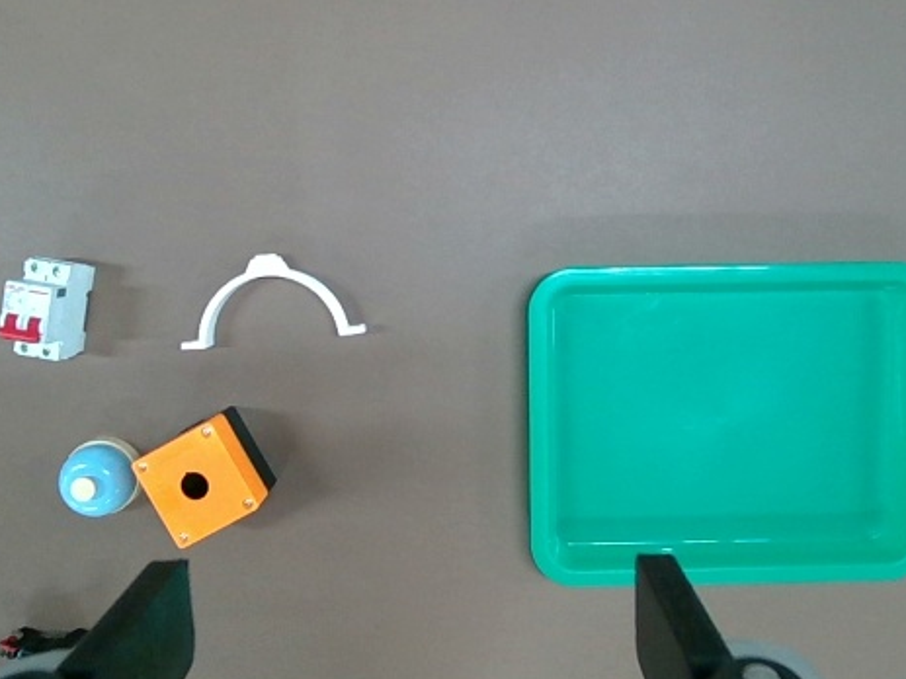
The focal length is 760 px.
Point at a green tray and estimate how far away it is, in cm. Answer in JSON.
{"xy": [735, 418], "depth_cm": 64.0}
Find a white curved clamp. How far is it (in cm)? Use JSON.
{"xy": [270, 264], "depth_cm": 61.9}
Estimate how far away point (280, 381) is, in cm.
64.0
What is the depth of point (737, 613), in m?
0.653
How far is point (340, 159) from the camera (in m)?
0.627
